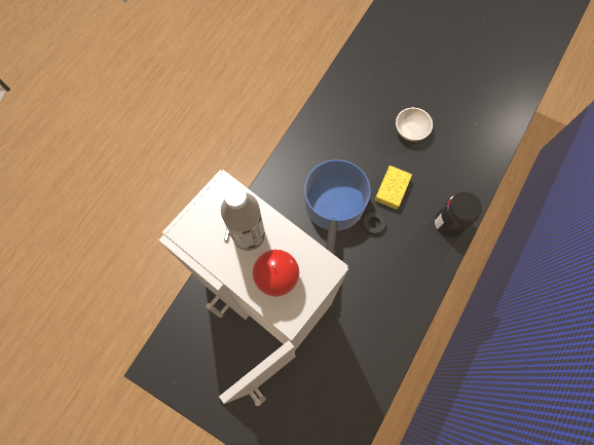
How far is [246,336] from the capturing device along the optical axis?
117.3cm

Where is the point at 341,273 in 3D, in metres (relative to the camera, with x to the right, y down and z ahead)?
(0.075, 0.087, 0.780)

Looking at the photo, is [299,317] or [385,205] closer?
[299,317]

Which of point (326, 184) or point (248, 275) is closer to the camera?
point (248, 275)

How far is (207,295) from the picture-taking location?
1206mm

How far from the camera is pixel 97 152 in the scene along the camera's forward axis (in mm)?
2230

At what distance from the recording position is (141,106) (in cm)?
231.0

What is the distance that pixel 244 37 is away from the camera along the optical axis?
244.0 cm

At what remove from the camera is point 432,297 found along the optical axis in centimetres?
120.5

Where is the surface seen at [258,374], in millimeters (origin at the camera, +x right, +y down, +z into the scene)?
(-61, 241, 730)

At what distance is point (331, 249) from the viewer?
113.2cm

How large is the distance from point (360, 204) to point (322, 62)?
1.353m

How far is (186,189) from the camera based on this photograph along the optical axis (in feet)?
7.118

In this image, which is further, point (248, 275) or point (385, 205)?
point (385, 205)

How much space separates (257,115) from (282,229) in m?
1.593

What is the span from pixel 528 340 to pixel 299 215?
69.1cm

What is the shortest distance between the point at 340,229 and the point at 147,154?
4.367 ft
